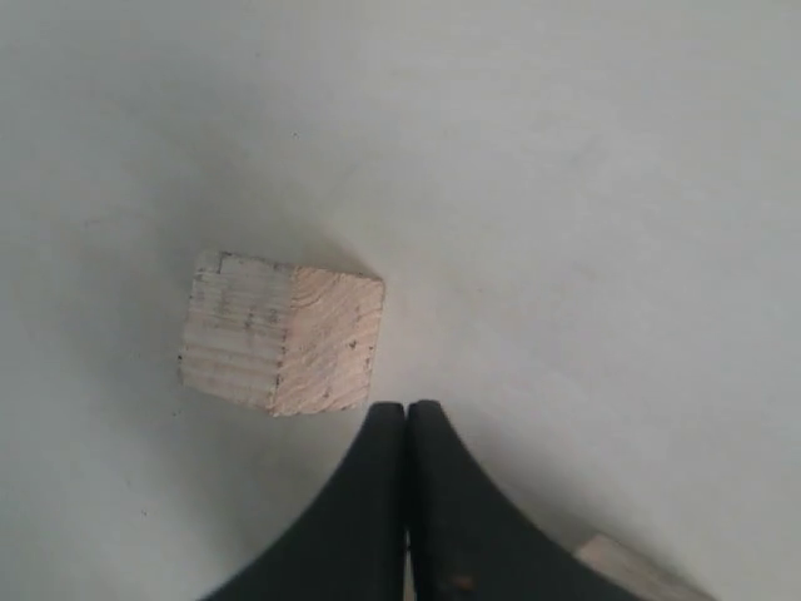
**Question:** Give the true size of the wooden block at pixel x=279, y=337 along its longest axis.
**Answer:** about 2.8in

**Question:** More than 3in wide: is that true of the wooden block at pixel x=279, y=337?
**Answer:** no

